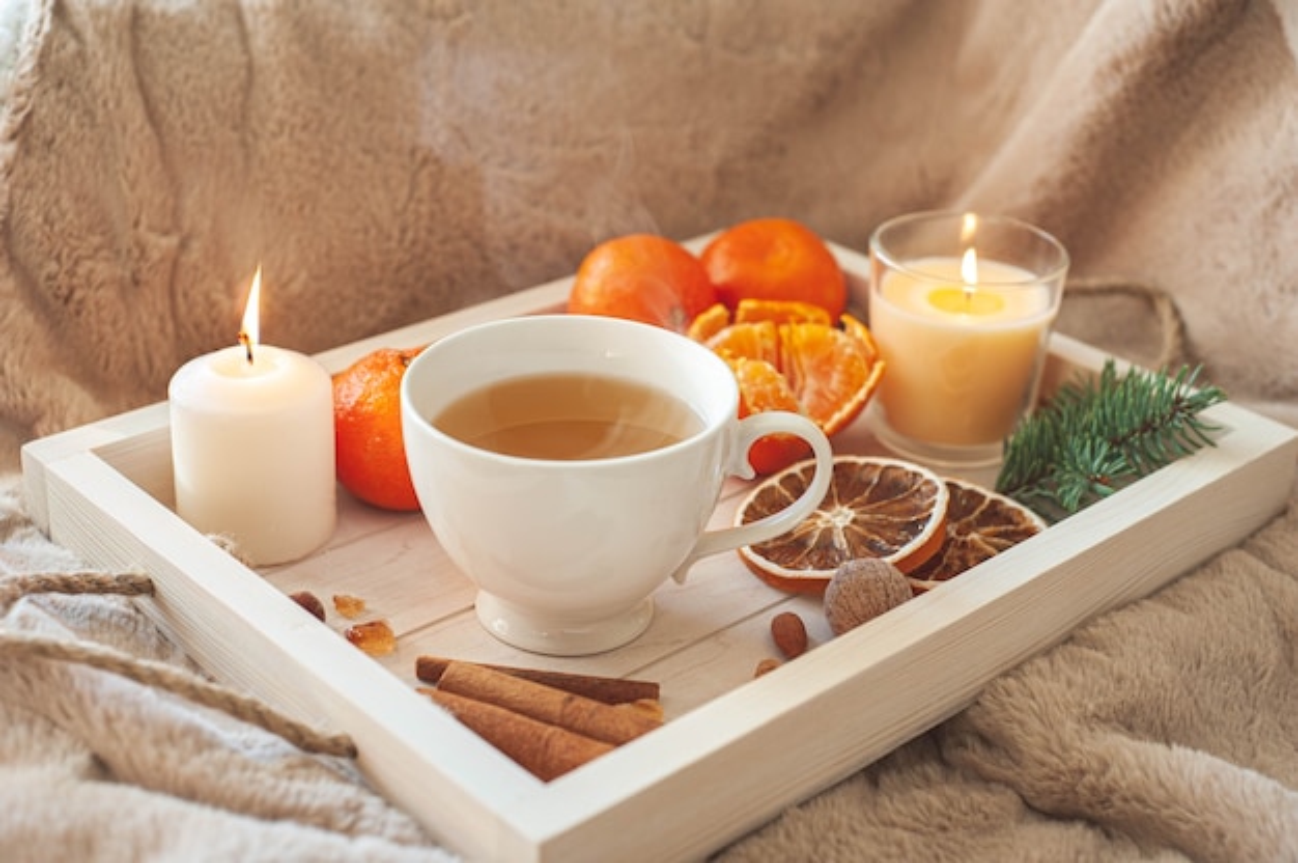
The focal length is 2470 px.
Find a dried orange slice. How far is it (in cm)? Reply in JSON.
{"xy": [847, 521], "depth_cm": 80.0}
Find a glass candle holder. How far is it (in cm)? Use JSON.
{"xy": [961, 330], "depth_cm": 86.7}
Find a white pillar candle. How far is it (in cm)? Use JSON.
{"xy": [256, 449], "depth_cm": 77.3}
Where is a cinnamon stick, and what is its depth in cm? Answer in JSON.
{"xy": [556, 679], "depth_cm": 73.0}
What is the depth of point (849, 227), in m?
1.071
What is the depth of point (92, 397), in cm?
86.7
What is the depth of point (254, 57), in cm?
89.3
